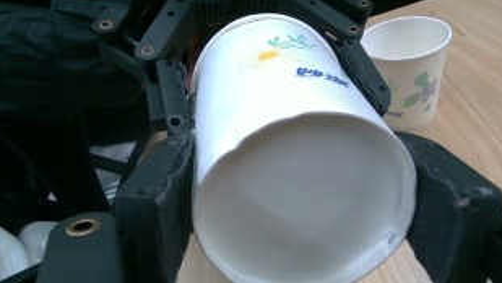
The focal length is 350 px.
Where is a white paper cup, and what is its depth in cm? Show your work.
Pixel: (304, 189)
Opposite edges: (198, 155), (409, 153)
Size in pixels = sqrt((409 - 198)**2 + (155 - 153)**2) = 211 px
Real size ~ 4.7 cm
Depth = focal length * real size / size in pixels = 350 * 4.7 / 211 = 7.8 cm
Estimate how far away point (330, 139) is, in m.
0.075
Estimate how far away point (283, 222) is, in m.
0.082
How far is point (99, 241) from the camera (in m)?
0.062
